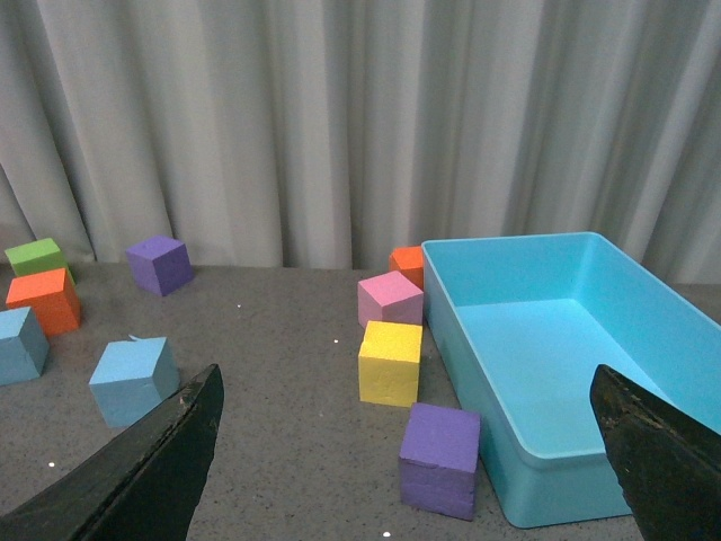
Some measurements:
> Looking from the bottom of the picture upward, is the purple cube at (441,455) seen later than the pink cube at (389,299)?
No.
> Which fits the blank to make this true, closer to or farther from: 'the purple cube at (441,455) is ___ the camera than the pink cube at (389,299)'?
Closer to.
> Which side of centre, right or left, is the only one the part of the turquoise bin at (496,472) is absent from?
Left.
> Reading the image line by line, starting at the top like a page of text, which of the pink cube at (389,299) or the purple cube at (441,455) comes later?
The purple cube.
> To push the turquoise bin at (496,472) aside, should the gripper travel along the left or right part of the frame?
Right.
